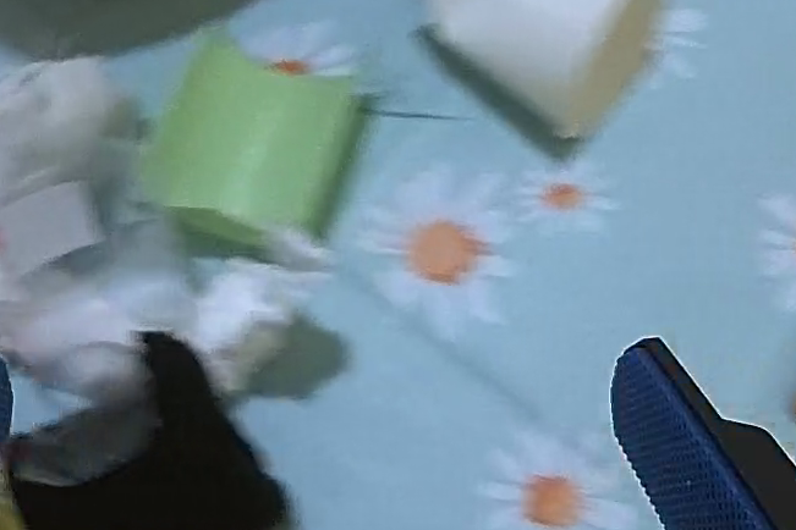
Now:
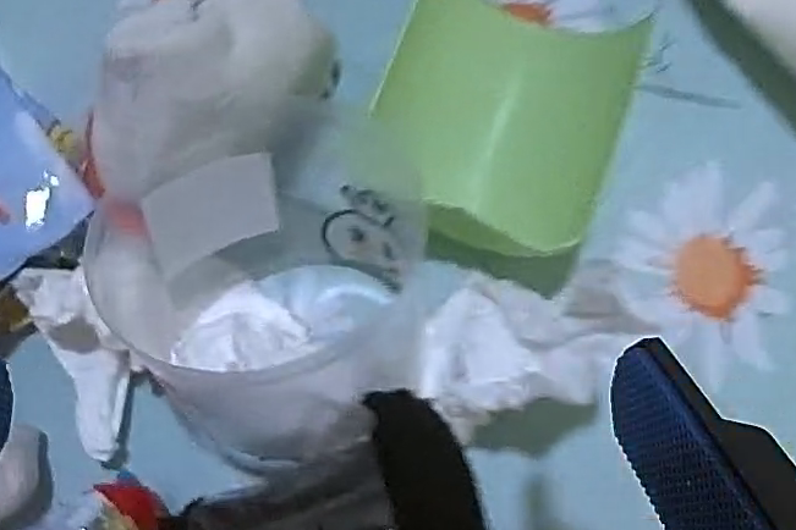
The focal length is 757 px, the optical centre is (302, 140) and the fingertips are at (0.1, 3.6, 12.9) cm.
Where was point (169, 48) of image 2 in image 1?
[4, 110]
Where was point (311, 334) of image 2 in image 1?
[127, 315]
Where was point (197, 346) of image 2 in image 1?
[43, 327]
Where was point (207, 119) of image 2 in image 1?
[34, 157]
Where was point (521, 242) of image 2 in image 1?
[276, 236]
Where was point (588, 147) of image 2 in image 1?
[318, 161]
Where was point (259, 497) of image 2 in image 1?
[72, 421]
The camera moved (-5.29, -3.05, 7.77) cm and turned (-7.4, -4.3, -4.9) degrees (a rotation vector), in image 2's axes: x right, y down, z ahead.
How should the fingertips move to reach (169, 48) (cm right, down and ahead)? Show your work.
In image 1: (4, 110)
Lens distortion: too large to triangulate
Estimated depth ≈ 19.1 cm
Right of the camera = (x - centre x) * depth / focal length = (169 - 302) * 19.1 / 757 = -3.4 cm
Down from the camera = (y - centre y) * depth / focal length = (48 - 140) * 19.1 / 757 = -2.3 cm
Offset = (right, down, depth) - fingertips = (-3.4, -2.3, 19.1) - (0.1, 3.6, 12.9) = (-3.5, -5.9, 6.2) cm
Between the fingers? no
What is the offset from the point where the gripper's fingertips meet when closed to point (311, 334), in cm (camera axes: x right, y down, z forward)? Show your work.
In image 1: (127, 315)
Lens distortion: small
Without the rotation = (127, 315) rotated by (7.4, 4.3, 4.9) degrees = (179, 200)
Parallax in y = 200 - 334 = -134 px
Pixels from centre = 200 - 140 = 60 px
Depth = (focal length * move down - pixels from centre * move ahead) / parallax = (757 * (-3.05) - 60 * 7.77) / (-134) = (-2308.85 - 466.2) / (-134) = -2775.05 / (-134) = 20.7 cm
Right of the camera ≈ 0.3 cm
Down from the camera ≈ 5.5 cm
Offset = (right, down, depth) - fingertips = (0.3, 5.5, 20.7) - (0.1, 3.6, 12.9) = (0.2, 1.9, 7.8) cm
Between the fingers? no
